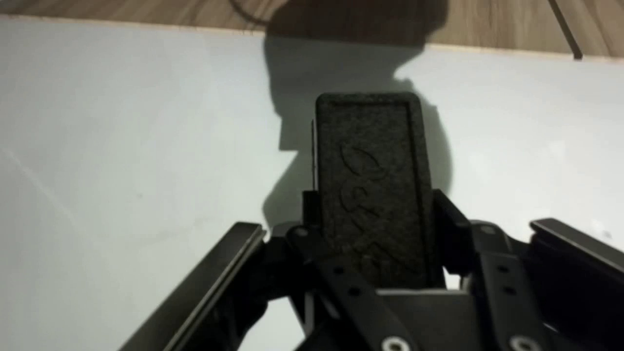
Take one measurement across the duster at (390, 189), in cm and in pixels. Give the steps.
True size ≈ 4.9 cm
Edge pixels: (319, 198), (431, 184)
Size in pixels = √((431 - 319)² + (198 - 184)²) = 113 px
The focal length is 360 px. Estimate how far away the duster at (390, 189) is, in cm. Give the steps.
Depth = focal length · true size / size in pixels = 360 · 4.9 / 113 = 15.6 cm
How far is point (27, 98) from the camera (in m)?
0.453
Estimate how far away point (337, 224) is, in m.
0.149
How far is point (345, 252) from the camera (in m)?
0.145
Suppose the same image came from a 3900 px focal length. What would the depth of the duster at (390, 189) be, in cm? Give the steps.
Depth = focal length · true size / size in pixels = 3900 · 4.9 / 113 = 169.1 cm
